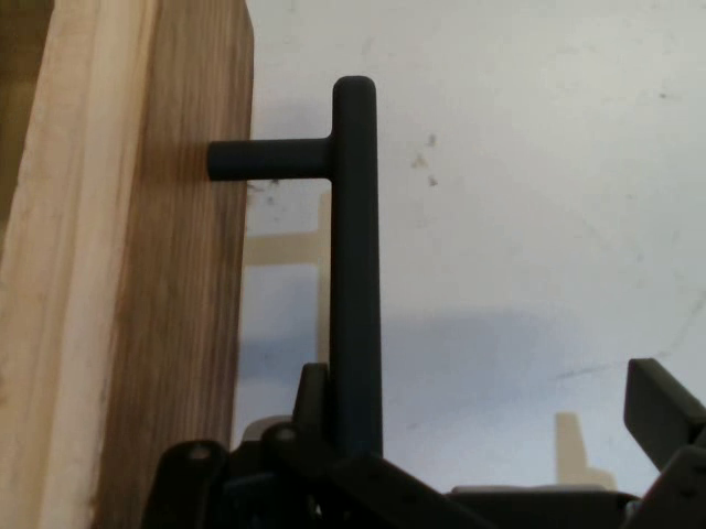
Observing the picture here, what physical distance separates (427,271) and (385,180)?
45mm

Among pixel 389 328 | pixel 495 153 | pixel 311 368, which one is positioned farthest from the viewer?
pixel 495 153

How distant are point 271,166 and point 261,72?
0.406ft

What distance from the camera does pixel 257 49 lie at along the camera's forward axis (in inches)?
12.35

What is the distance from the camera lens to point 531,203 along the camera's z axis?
0.272 m

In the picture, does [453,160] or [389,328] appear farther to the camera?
[453,160]

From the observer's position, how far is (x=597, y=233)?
265 millimetres

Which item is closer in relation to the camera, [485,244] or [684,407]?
[684,407]

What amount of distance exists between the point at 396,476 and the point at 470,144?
20.3 cm

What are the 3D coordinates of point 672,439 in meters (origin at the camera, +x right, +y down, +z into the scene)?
(0.068, 0.038, 0.145)

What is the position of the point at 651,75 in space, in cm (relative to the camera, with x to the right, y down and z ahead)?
(12.8, -8.1, 29.0)

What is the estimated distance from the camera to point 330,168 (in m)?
0.202

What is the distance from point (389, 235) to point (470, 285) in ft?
0.127

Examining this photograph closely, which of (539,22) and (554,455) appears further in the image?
(539,22)

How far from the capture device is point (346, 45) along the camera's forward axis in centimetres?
31.0

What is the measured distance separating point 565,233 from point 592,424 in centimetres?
7.5

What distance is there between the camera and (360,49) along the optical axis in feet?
1.012

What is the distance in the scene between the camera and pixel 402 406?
0.247 metres

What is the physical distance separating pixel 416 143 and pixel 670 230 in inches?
4.21

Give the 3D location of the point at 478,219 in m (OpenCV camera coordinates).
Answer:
(0.051, -0.018, 0.272)

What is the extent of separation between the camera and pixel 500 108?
0.953ft

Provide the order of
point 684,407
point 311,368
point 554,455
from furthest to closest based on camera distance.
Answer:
1. point 554,455
2. point 311,368
3. point 684,407

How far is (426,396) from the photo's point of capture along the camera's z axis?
0.247 metres
